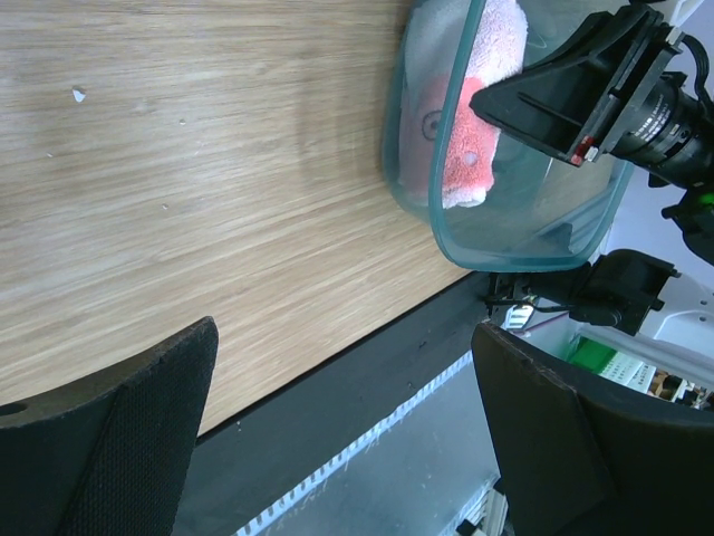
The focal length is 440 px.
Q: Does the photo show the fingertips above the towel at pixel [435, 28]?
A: No.
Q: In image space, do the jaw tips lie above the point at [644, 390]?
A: Yes.
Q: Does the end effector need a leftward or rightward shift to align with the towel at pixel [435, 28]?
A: Right.
